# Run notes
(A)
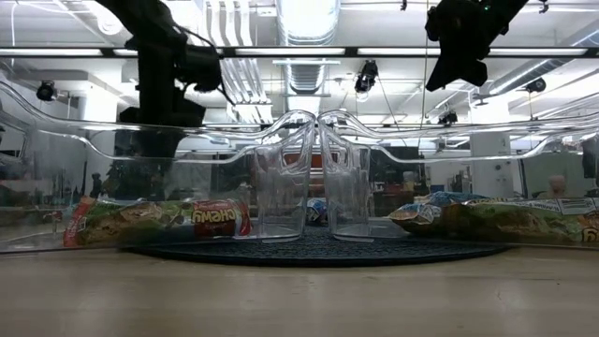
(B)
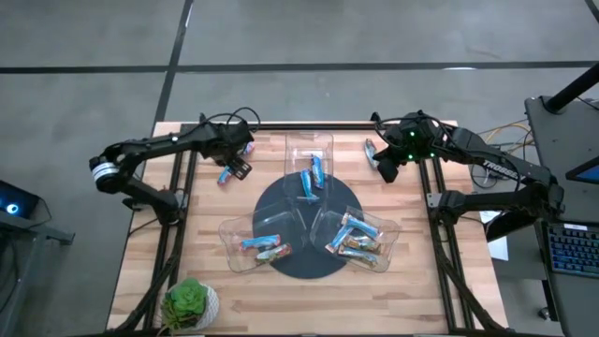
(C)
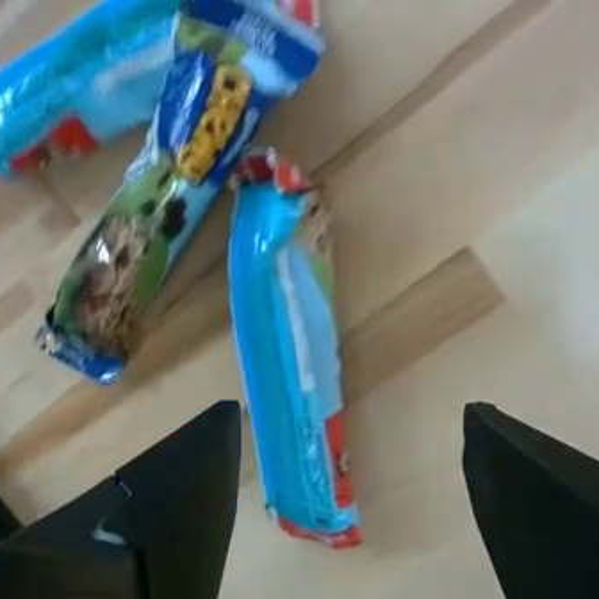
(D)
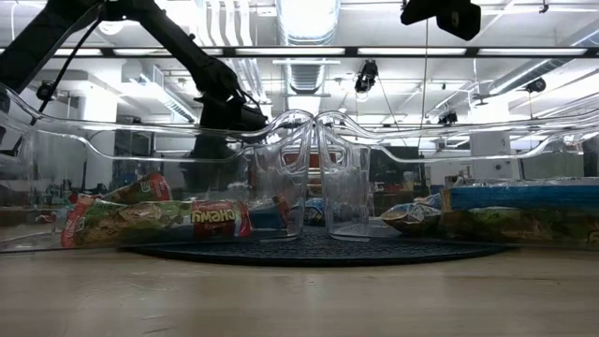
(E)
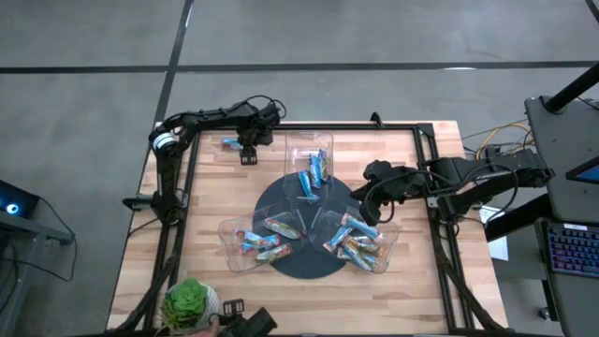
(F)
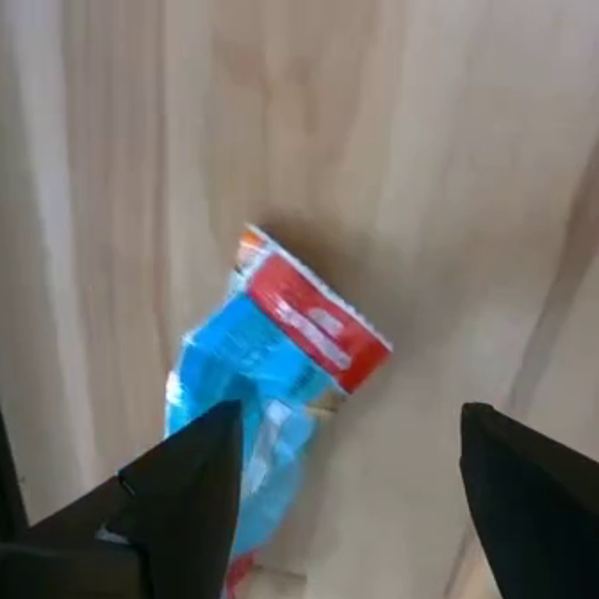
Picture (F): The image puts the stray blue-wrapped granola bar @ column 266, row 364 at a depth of 12 centimetres.
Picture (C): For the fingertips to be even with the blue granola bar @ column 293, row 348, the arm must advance 6 centimetres.
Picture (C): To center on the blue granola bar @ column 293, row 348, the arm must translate left.
